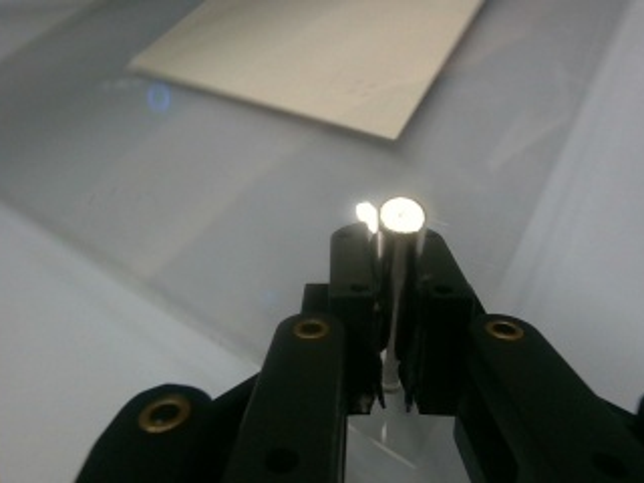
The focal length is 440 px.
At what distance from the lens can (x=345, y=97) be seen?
18.8 centimetres

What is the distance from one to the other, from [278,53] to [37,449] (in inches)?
7.15

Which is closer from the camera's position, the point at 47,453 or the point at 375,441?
the point at 375,441

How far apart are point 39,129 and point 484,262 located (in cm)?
19.7

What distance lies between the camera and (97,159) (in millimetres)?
185

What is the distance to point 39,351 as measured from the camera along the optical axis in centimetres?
13.8

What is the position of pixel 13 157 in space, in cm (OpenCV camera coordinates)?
(-13.1, -3.6, 19.0)

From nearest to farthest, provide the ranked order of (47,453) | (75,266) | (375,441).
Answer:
(375,441), (47,453), (75,266)

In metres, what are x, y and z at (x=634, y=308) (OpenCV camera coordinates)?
(0.092, 0.020, 0.124)

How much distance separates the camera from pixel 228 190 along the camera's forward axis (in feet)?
0.551

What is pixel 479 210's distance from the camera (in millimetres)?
149

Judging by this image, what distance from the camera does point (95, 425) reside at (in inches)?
4.90

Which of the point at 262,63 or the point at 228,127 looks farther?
the point at 262,63

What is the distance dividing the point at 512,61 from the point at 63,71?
0.216m

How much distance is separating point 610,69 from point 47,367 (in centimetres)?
23.9

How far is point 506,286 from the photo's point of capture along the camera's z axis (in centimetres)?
13.2

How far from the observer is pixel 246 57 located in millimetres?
212
